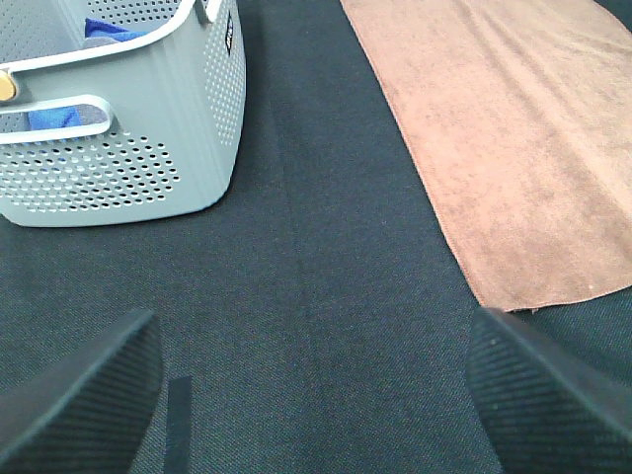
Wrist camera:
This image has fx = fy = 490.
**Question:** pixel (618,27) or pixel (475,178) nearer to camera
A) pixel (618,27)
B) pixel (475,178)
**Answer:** B

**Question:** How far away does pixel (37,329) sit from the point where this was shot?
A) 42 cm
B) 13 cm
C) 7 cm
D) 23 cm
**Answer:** A

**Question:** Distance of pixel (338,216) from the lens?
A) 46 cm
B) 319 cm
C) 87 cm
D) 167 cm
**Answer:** A

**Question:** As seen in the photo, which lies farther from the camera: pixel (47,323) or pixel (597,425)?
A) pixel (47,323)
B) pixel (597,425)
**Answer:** A

